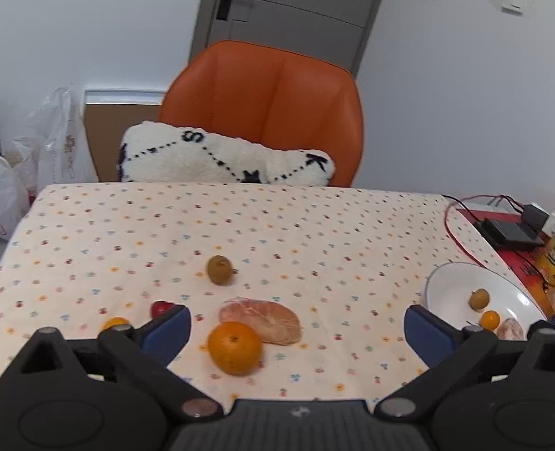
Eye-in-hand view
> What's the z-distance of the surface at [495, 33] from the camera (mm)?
871 millimeters.
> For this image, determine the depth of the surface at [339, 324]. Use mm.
317 millimeters.
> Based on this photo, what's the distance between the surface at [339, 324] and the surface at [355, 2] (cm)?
168.7 centimeters.
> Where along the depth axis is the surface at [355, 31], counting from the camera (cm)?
153.1 centimeters.
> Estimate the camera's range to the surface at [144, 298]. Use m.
0.288 meters.
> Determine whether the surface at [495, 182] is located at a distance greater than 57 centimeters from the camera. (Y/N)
Y.
